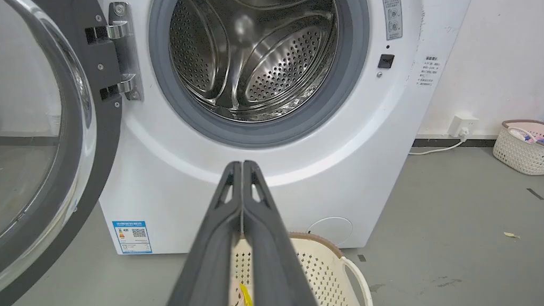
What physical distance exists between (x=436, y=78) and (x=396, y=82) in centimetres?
6.2

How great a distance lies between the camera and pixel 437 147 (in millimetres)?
1219

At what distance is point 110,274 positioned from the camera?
0.557 m

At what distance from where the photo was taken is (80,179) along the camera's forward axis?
0.250 metres

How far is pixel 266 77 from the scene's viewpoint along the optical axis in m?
0.795

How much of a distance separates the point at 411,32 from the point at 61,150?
51.4 cm

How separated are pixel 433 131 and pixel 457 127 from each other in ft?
0.320

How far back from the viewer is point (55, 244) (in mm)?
304

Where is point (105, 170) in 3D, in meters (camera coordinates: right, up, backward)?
(-0.246, -0.027, -0.359)

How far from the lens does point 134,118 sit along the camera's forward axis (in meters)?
0.420

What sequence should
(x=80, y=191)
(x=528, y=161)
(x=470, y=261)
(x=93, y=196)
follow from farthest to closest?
(x=528, y=161), (x=470, y=261), (x=93, y=196), (x=80, y=191)

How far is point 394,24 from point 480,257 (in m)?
0.690

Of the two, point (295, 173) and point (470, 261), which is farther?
point (470, 261)

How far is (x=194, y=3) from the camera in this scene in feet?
2.152

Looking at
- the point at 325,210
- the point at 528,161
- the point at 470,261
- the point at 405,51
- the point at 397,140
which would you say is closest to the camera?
the point at 405,51

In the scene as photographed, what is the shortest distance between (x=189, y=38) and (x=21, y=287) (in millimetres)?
641

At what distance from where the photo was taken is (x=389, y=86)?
46.2 cm

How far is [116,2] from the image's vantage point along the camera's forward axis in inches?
13.04

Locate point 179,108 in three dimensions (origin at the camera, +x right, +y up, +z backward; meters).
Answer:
(-0.157, 0.075, -0.425)

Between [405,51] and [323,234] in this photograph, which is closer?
[405,51]

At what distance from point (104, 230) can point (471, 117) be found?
1467 mm

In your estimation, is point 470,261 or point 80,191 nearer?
point 80,191

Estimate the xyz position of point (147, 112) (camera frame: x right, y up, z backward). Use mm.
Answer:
(-212, 68, -420)
